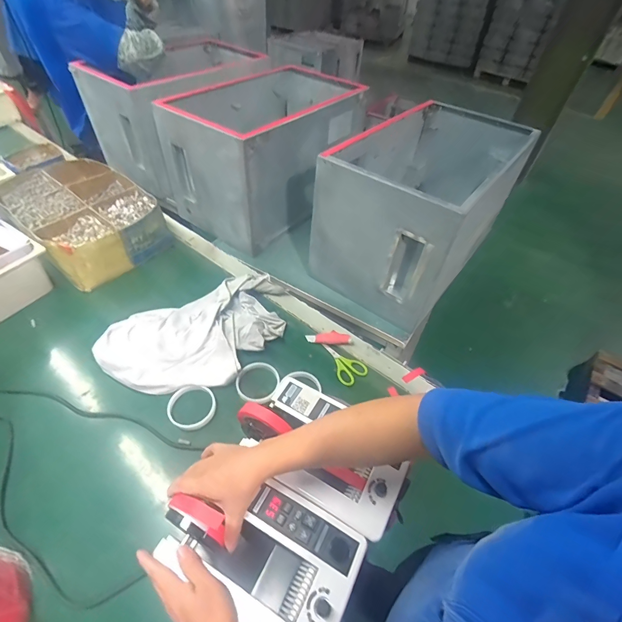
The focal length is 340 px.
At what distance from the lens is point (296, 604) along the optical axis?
0.364 metres

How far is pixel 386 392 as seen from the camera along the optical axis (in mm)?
679

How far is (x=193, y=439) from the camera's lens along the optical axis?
0.598 meters

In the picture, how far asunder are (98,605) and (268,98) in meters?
1.242

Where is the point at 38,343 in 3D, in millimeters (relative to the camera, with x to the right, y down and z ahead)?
(-585, 69, 733)

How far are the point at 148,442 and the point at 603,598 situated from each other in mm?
601

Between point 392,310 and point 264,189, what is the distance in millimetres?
432

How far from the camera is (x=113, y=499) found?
1.761 ft

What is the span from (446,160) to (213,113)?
706 millimetres

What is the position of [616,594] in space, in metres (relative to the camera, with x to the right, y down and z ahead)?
(0.148, 0.137, 0.165)

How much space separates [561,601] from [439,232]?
523mm

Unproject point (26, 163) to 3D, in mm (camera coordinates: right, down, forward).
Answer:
(-866, -450, 1040)

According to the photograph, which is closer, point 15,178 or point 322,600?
point 322,600

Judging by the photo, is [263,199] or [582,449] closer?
[582,449]

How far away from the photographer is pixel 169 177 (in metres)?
0.974

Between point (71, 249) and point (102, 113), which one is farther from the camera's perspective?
point (102, 113)

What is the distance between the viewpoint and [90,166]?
97.9cm

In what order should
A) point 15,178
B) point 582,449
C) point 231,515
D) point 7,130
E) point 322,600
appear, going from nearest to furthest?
1. point 582,449
2. point 322,600
3. point 231,515
4. point 15,178
5. point 7,130

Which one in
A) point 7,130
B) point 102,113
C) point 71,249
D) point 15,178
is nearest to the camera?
point 71,249

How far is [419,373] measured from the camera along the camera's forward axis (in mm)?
700

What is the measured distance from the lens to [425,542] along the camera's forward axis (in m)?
0.593

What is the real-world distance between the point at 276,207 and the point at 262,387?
491 millimetres

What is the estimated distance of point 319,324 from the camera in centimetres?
77.3
